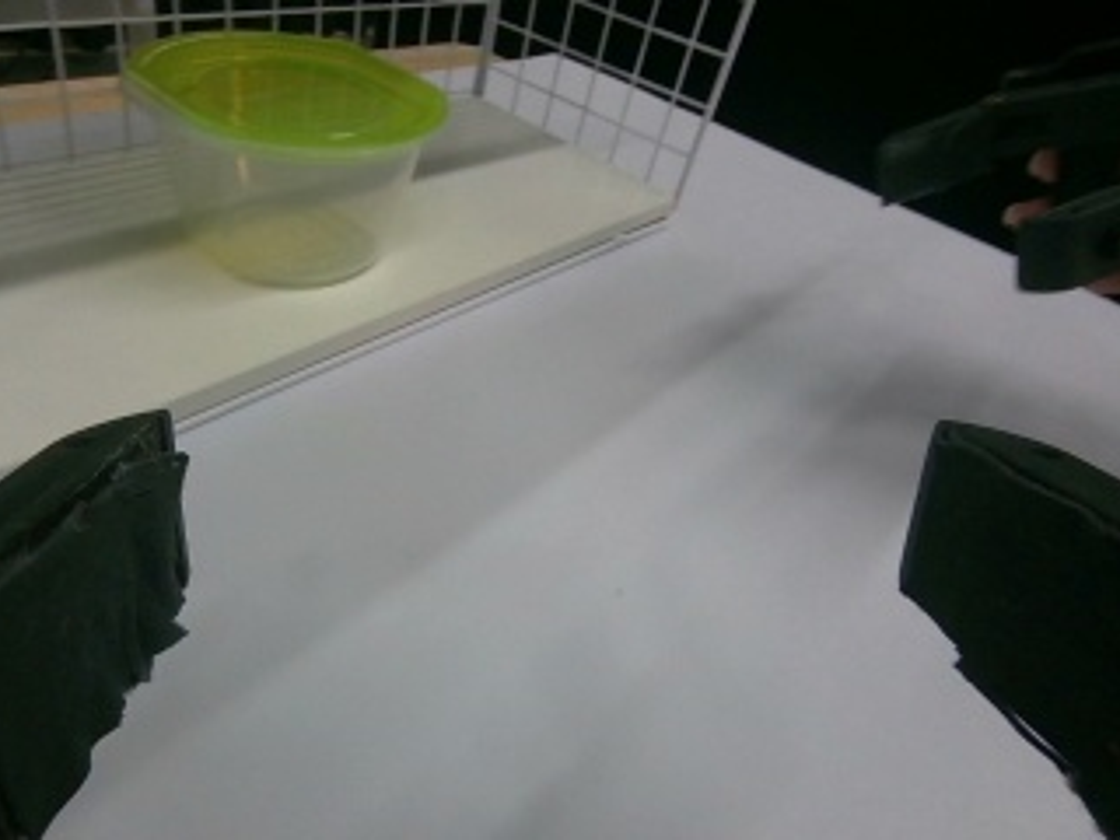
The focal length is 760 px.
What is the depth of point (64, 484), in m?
0.070
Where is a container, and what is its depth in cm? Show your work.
Pixel: (288, 148)
Opposite edges: (129, 77), (385, 206)
Size in the image = sqrt((385 - 129)^2 + (206 - 77)^2) = 287 px
Physical size: about 9.1 cm
Depth = focal length * physical size / size in the image = 760 * 9.1 / 287 = 24.1 cm
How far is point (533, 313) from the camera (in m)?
0.328
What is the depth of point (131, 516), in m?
0.077
